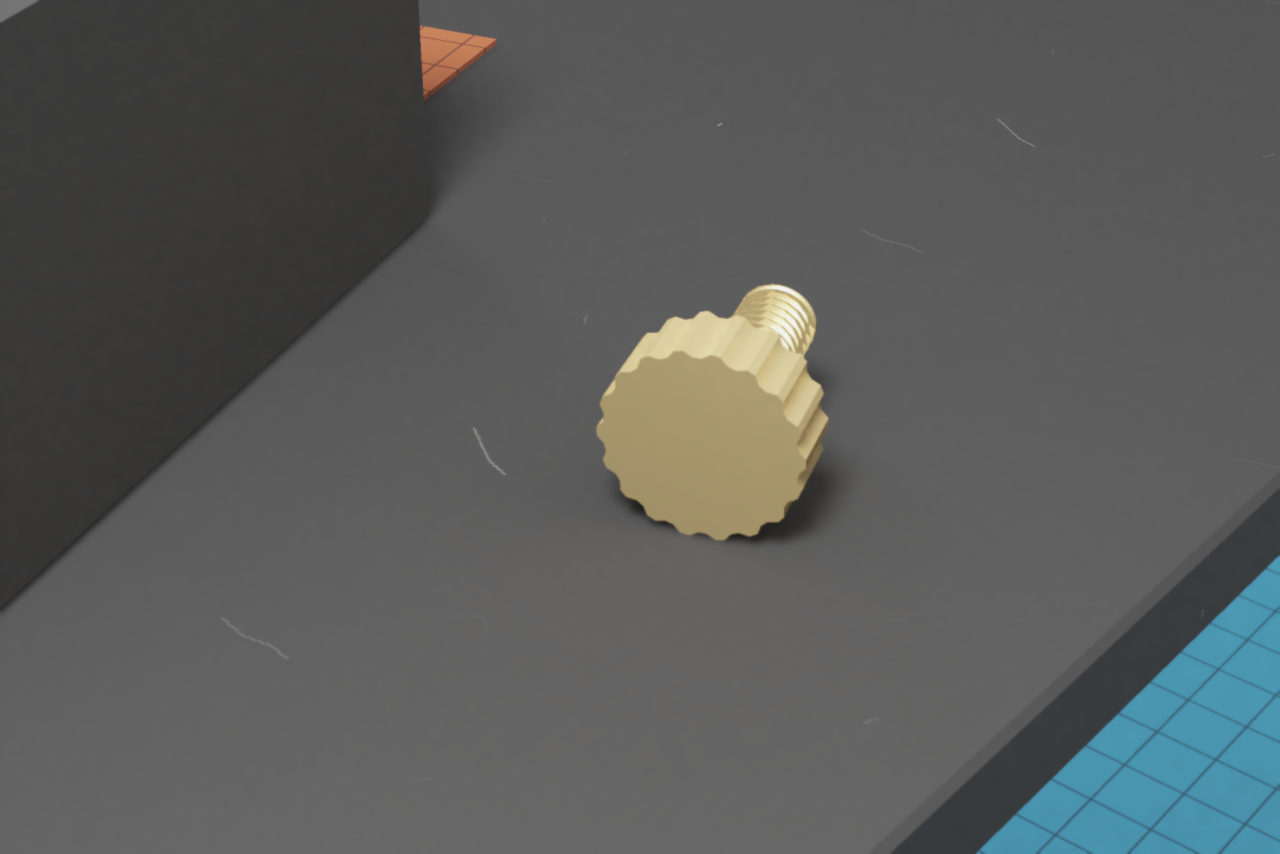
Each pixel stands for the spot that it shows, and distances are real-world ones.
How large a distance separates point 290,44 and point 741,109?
195mm

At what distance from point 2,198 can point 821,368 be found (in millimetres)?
210

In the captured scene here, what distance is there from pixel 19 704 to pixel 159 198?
118 mm

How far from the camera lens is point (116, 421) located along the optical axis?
0.486m

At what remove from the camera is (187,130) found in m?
0.488

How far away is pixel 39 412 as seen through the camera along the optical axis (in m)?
0.458

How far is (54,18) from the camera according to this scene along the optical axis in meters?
0.434

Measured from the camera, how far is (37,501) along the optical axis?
464 mm

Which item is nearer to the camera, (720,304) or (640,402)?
(640,402)

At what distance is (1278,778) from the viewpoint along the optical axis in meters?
1.658

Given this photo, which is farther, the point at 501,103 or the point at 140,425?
the point at 501,103

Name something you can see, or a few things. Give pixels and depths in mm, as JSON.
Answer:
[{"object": "bolt", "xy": [718, 416], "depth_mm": 466}]

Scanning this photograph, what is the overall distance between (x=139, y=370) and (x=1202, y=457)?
0.813 feet

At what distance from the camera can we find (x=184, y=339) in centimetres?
50.6

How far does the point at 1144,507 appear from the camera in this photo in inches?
19.48

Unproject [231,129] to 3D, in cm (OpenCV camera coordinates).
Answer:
(-9.5, -6.9, 50.5)

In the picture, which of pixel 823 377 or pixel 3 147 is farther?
pixel 823 377

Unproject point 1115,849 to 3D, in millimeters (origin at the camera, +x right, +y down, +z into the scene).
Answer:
(349, 310, 1592)
